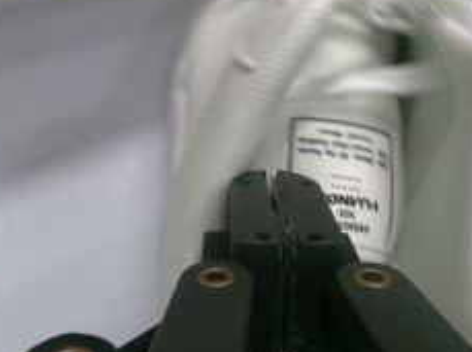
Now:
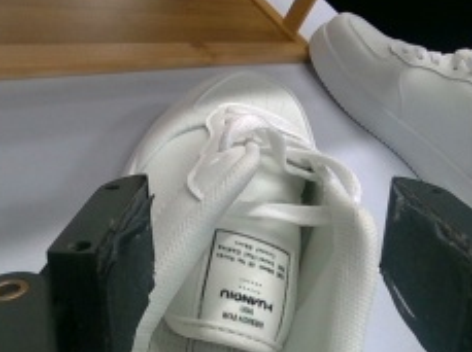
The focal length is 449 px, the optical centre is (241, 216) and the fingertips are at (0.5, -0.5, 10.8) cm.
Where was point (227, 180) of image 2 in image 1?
[290, 35]
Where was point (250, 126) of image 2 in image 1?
out of view
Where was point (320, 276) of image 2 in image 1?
[437, 158]
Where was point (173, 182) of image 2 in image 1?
[222, 64]
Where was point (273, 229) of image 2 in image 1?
[364, 106]
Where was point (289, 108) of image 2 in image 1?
out of view
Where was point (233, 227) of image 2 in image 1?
[313, 112]
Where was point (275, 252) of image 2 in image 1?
[371, 135]
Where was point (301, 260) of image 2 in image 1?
[406, 142]
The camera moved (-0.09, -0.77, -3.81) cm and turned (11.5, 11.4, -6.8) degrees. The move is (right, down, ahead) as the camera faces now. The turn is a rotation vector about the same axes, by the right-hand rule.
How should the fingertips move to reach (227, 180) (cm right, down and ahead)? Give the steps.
Match in image 1: (290, 35)
Lens distortion: small
Without the rotation = (290, 35) rotated by (-11.5, -11.4, 6.8) degrees = (215, 135)
Disparity in y = 135 − 180 = -45 px
Pixels from centre = 135 − 216 = -81 px
Depth = (focal length × move down − pixels from centre × move ahead) ÷ disparity = (449 × (-0.77) − (-81) × (-3.81)) ÷ (-45) = (-345.73 − 308.61) ÷ (-45) = -654.34 ÷ (-45) = 14.5 cm
Right of the camera = (x − centre x) × depth ÷ focal length = (227 − 241) × 14.5 ÷ 449 = -0.5 cm
Down from the camera = (y − centre y) × depth ÷ focal length = (180 − 216) × 14.5 ÷ 449 = -1.2 cm
From the fingertips = (right, down, depth) − fingertips = (-0.5, -1.2, 14.5) − (0.5, -0.5, 10.8) = (-1.0, -0.7, 3.7) cm
Between the fingers? no
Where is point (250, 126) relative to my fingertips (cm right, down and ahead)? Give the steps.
Match in image 1: out of view, so can't triangulate
Depth by eye ≈ 17.0 cm
Right of the camera = (x − centre x) × depth ÷ focal length = (250 − 241) × 17.0 ÷ 449 = 0.3 cm
Down from the camera = (y − centre y) × depth ÷ focal length = (126 − 216) × 17.0 ÷ 449 = -3.4 cm
From the fingertips = (right, down, depth) − fingertips = (0.3, -3.4, 17.0) − (0.5, -0.5, 10.8) = (-0.2, -2.9, 6.2) cm
Between the fingers? no
